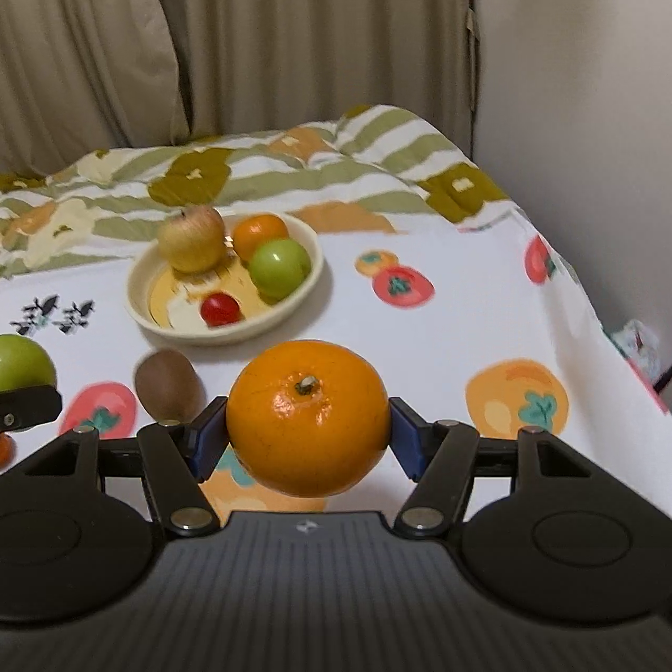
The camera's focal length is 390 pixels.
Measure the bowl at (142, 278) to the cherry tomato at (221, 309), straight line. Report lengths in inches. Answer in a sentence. The bowl at (142, 278) and the cherry tomato at (221, 309) are 4.7 in apart.
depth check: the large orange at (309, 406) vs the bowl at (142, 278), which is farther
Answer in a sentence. Depth comparison of the large orange at (309, 406) and the bowl at (142, 278): the farther is the bowl.
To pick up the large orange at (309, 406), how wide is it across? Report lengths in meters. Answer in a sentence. The large orange at (309, 406) is roughly 0.051 m across.
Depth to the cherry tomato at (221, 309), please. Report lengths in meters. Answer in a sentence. Relative to the camera, the cherry tomato at (221, 309) sits at a depth of 0.329 m.
